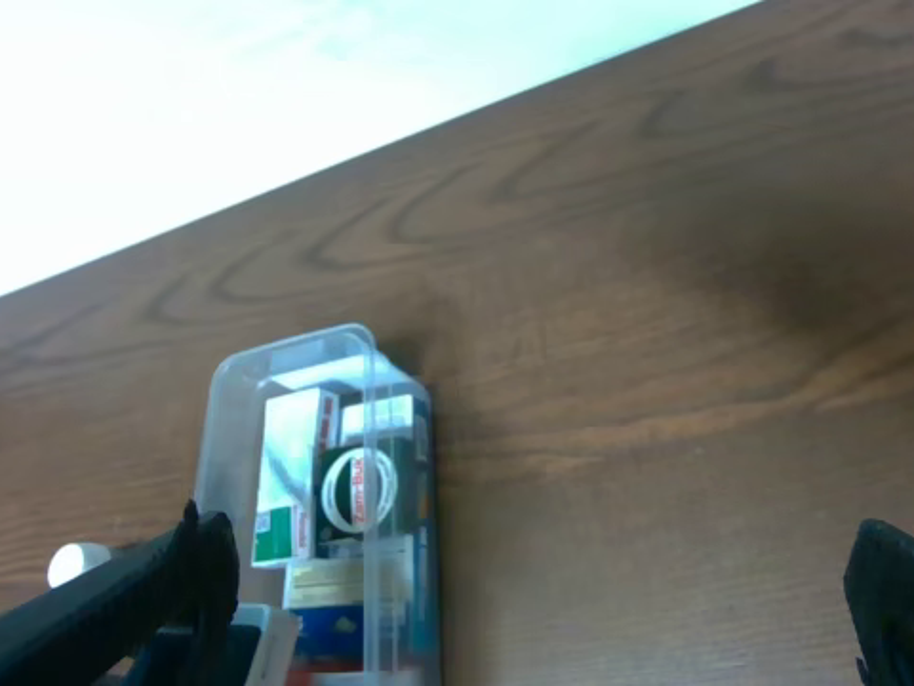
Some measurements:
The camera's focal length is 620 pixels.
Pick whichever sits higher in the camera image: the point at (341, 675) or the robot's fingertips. The robot's fingertips.
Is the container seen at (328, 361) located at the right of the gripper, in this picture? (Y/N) N.
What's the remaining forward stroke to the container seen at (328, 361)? 31.6 cm.
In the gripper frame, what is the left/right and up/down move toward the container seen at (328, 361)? Left: 15.1 cm / down: 12.2 cm.
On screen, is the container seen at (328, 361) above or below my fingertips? Above.
